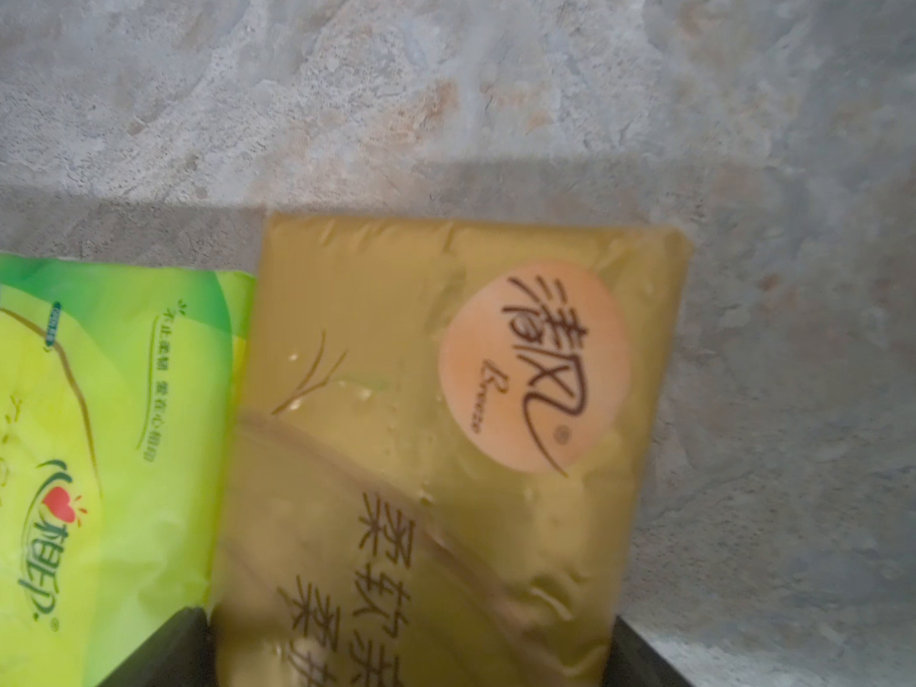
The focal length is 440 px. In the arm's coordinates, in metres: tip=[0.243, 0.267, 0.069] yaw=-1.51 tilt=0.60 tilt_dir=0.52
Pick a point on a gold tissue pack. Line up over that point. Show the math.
Gold tissue pack: at (458, 353)
Going straight down, the gripper lands at: (397, 627)
Offset right in the image ≈ 0.016 m
Offset up in the image ≈ 0.053 m
Image right, in the arm's axes = (cos(yaw), sin(yaw)) = (cos(-1.51), sin(-1.51)) = (0.061, -0.998)
Image up, in the arm's axes = (-sin(yaw), cos(yaw)) = (0.998, 0.061)
Move = offset right · image right + offset up · image up = 0.016 · (0.061, -0.998) + 0.053 · (0.998, 0.061) = (0.054, -0.013) m
Goal = tip + move = (0.243, 0.267) + (0.054, -0.013) = (0.297, 0.254) m
Length of the move = √(0.054² + (-0.013)²) = 0.056 m
Already lined up (within 0.02 m)? 0.056 ≥ 0.02, so no
